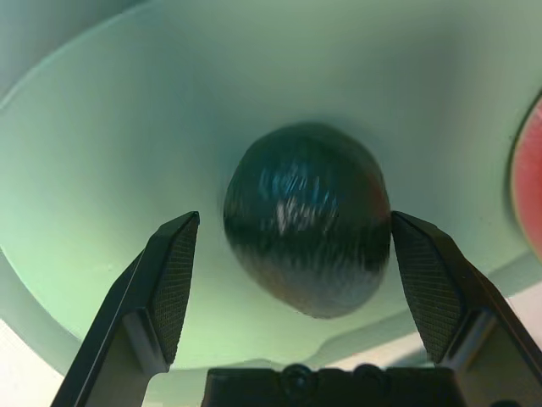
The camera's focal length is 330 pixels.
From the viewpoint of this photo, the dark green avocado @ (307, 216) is 11 centimeters away.
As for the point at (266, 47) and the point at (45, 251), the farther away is the point at (45, 251).
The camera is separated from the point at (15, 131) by 11 centimeters.
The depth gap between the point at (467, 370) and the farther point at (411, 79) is 4 centimeters.
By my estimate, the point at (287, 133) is 12 centimeters from the camera.
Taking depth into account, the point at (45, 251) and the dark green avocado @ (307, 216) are 10 centimeters apart.
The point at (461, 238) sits 15 centimeters from the camera.
